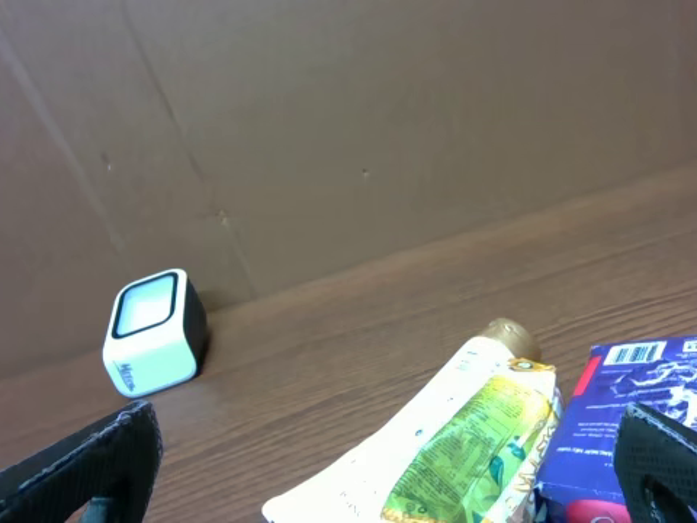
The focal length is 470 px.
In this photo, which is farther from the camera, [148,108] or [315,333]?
[148,108]

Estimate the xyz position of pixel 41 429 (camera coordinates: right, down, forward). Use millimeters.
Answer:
(-334, 183, 539)

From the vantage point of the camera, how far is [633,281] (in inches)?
16.04

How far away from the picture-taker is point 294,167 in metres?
0.597

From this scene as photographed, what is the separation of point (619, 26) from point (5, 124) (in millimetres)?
731

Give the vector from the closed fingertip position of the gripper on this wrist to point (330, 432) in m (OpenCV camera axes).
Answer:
(-0.021, 0.101, 0.281)

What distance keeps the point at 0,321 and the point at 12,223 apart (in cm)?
15.5

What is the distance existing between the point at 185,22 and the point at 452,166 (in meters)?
0.350

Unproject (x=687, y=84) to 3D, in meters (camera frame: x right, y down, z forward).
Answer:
(0.425, -0.222, 0.553)

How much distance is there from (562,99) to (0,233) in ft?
2.399

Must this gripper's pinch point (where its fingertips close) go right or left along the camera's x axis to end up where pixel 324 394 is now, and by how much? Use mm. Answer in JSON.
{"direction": "left", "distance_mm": 28}

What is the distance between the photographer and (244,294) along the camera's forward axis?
0.670 metres

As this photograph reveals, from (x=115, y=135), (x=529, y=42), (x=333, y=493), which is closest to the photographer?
(x=333, y=493)

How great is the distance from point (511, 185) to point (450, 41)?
7.70 inches

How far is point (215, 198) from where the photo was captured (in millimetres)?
614

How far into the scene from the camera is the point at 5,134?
58.2 centimetres

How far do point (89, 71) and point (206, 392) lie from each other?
384 mm

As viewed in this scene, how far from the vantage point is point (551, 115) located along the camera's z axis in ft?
1.867

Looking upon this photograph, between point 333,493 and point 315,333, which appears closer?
point 333,493

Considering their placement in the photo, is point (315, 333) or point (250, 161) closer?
point (315, 333)

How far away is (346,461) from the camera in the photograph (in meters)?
0.295

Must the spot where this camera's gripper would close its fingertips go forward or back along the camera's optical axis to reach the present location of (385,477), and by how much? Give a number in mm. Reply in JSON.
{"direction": "forward", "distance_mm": 175}

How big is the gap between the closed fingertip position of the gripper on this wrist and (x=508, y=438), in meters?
0.188

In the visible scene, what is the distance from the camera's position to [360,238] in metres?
0.637

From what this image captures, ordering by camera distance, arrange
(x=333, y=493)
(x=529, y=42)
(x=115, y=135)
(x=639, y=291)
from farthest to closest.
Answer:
(x=115, y=135) → (x=529, y=42) → (x=639, y=291) → (x=333, y=493)

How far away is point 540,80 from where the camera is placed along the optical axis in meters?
0.552

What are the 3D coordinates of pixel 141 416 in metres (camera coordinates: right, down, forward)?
(-0.040, 0.030, 0.094)
